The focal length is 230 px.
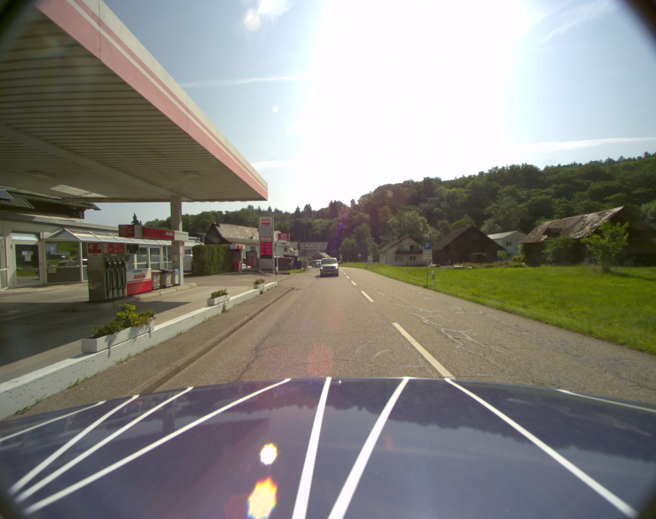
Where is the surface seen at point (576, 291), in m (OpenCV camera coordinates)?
(13.87, 1.62, 12.91)

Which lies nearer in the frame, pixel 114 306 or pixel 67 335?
pixel 67 335

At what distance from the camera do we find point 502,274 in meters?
21.9

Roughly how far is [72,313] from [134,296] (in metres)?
1.88

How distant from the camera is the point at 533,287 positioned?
47.7ft

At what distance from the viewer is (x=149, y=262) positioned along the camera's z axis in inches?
691

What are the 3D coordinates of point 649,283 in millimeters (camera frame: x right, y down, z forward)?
(19883, 1349, 14287)

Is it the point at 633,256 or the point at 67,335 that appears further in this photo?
the point at 633,256

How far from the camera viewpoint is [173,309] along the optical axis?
7.69 m

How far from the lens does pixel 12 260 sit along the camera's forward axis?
10706mm

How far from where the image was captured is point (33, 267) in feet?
37.5

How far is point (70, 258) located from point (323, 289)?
45.6 ft

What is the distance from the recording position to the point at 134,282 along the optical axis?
8.53m

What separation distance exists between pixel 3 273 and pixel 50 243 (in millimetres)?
2376

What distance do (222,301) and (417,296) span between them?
956cm

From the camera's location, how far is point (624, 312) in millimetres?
7887

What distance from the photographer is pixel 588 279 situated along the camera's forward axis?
1660cm

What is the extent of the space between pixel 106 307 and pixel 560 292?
20121 mm

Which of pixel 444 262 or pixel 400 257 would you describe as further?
pixel 400 257

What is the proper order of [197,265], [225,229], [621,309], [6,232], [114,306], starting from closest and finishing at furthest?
[114,306], [621,309], [6,232], [197,265], [225,229]

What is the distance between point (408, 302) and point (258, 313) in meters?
6.25

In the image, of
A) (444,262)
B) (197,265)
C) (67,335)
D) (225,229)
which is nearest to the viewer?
(67,335)

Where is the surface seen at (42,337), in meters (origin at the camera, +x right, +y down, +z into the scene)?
(-6.38, 1.67, 5.13)
